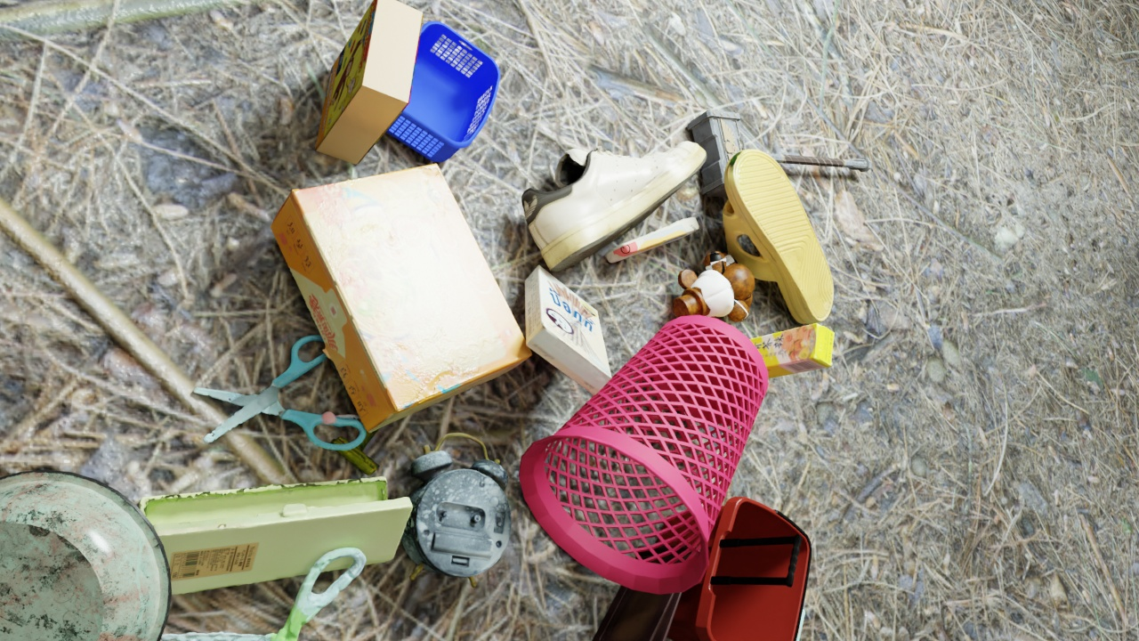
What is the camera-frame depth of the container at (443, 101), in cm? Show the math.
Edge pixels: (465, 38), (425, 158)
Actual span across the line of sight ≈ 12.1 cm
Span in the image = √((465 − 425)² + (158 − 38)²) = 126 px
Focal length ≈ 820 px
Depth = focal length × actual span / span in the image = 820 × 12.1 / 126 = 78.7 cm
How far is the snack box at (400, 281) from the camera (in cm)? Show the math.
Edge pixels: (348, 179), (444, 400)
Actual span across the line of sight ≈ 20.6 cm
Span in the image = √((444 − 348)² + (400 − 179)²) = 241 px
Depth = focal length × actual span / span in the image = 820 × 20.6 / 241 = 70.1 cm
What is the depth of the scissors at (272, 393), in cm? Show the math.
Edge pixels: (203, 438), (366, 437)
Actual span across the line of sight ≈ 13.2 cm
Span in the image = √((366 − 203)² + (438 − 437)²) = 163 px
Depth = focal length × actual span / span in the image = 820 × 13.2 / 163 = 66.4 cm
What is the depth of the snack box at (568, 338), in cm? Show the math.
Edge pixels: (524, 302), (610, 369)
Actual span across the line of sight ≈ 10.3 cm
Span in the image = √((610 − 524)² + (369 − 302)²) = 109 px
Depth = focal length × actual span / span in the image = 820 × 10.3 / 109 = 77.5 cm
